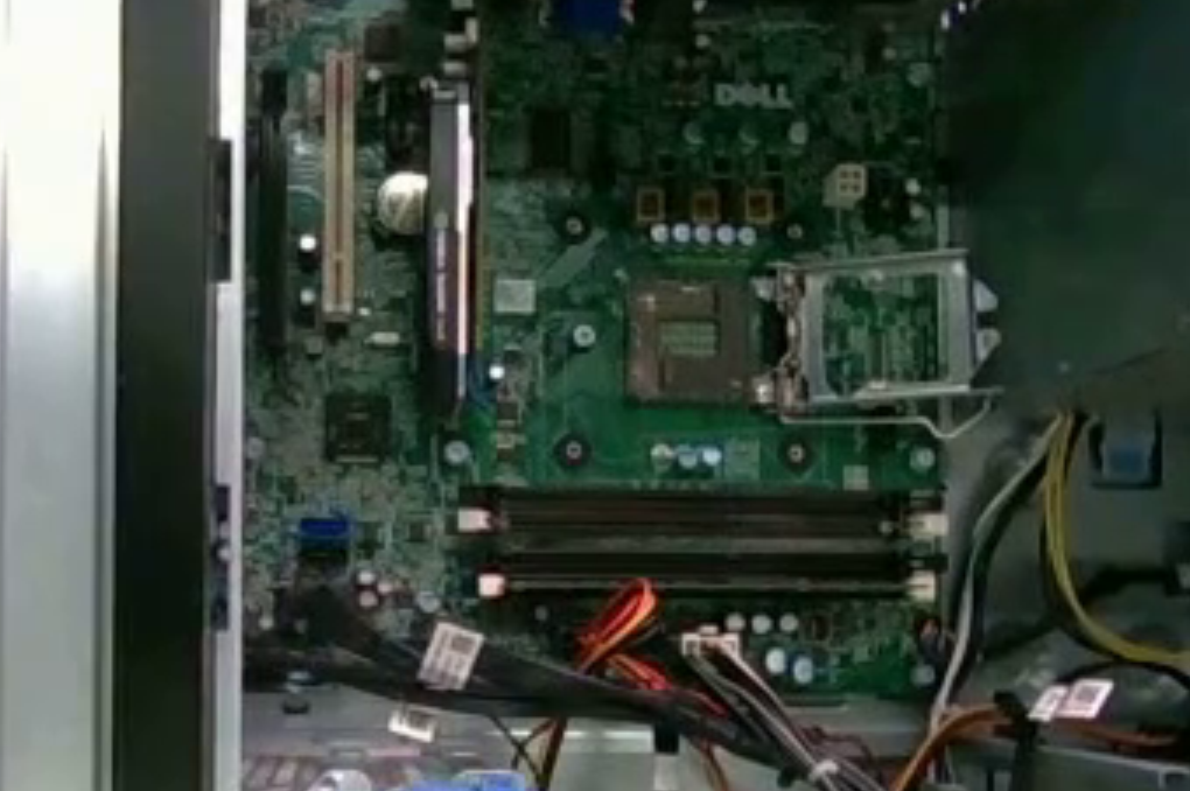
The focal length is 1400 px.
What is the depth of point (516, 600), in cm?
45.2
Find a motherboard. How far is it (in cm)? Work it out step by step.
Position in the image: (610, 299)
Opposite edges: (572, 634), (626, 24)
Size in the image = √((626 − 572)² + (634 − 24)²) = 612 px
Real size ≈ 20.5 cm
Distance = focal length × real size ÷ size in the image = 1400 × 20.5 ÷ 612 = 46.9 cm
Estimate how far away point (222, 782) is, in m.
0.303
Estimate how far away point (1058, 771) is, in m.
0.385
